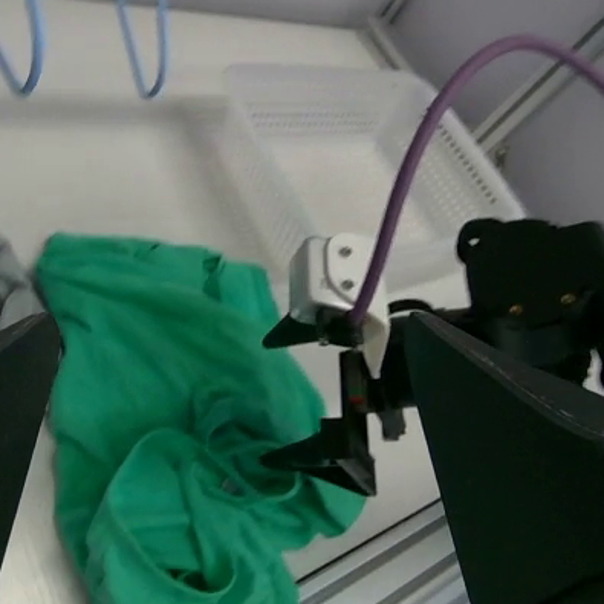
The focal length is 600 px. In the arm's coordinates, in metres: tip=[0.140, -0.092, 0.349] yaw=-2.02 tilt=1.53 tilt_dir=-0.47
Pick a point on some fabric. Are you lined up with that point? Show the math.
Fabric: pixel (168, 405)
Spot straight below the gripper: (34, 559)
Offset right in the picture ~ 0.076 m
Offset up in the picture ~ 0.107 m
Picture right, in the arm's axes = (cos(yaw), sin(yaw)) = (cos(-2.02), sin(-2.02)) = (-0.434, -0.901)
Picture up, in the arm's axes = (-sin(yaw), cos(yaw)) = (0.901, -0.434)
Move = offset right * picture right + offset up * picture up = 0.076 * (-0.434, -0.901) + 0.107 * (0.901, -0.434) = (0.063, -0.115) m
Target = tip + move = (0.140, -0.092) + (0.063, -0.115) = (0.203, -0.207) m
Length of the move = sqrt(0.063**2 + (-0.115)**2) = 0.131 m
Lined up (within 0.02 m)? 0.131 >= 0.02, so no
